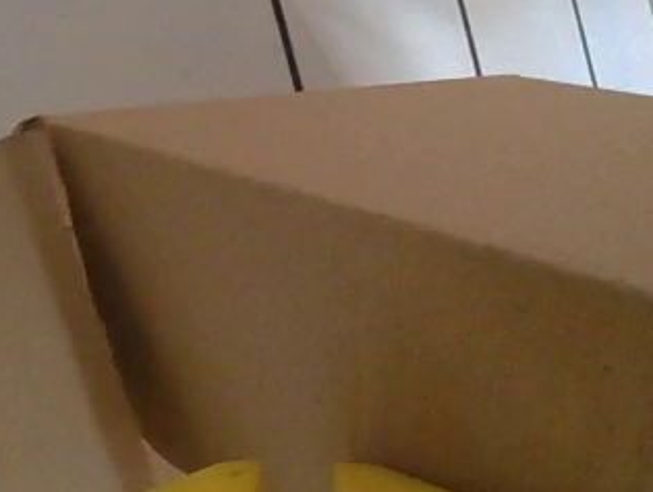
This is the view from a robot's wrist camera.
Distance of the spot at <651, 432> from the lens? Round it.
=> 0.07 meters
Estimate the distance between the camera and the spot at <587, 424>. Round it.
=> 0.07 meters
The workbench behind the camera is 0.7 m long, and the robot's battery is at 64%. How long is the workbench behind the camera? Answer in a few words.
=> 0.7 m long
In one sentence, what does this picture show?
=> It shows a close-up of brown cardboard, apparently a box with folded flaps, in front of a pale surface with dark lines, with two yellow gripper tips at the bottom edge.
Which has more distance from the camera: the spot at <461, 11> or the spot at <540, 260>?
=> the spot at <461, 11>
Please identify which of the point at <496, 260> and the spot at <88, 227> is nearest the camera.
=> the point at <496, 260>
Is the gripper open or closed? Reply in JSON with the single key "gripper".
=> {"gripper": "open"}
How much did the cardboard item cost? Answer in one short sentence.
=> The photo can't tell me its price.
